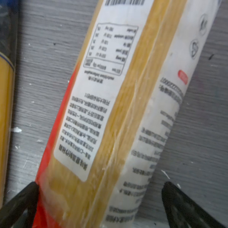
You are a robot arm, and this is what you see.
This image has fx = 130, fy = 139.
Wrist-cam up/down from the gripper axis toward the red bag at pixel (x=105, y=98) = up
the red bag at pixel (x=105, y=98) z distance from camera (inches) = 3
